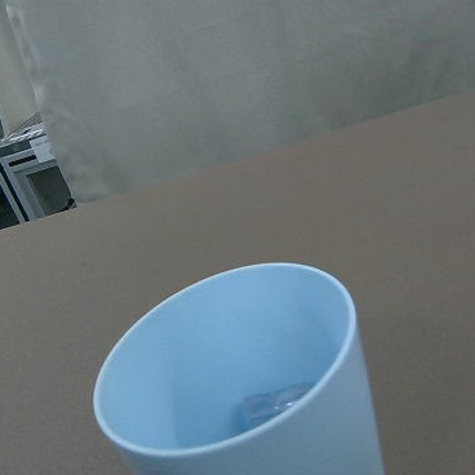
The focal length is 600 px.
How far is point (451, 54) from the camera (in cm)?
108.9
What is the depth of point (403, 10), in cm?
107.0
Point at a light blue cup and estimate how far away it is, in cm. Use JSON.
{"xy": [247, 333], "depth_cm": 20.8}
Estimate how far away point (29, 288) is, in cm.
45.8
